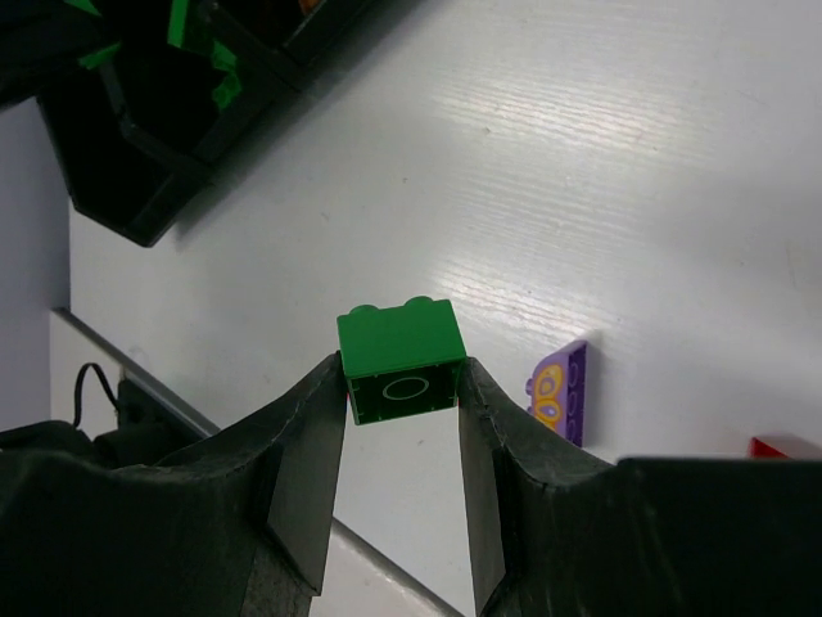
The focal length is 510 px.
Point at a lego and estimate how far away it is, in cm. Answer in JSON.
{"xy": [403, 352], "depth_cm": 13.3}
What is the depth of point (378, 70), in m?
0.327
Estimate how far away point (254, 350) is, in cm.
44.7
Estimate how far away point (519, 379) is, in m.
0.303
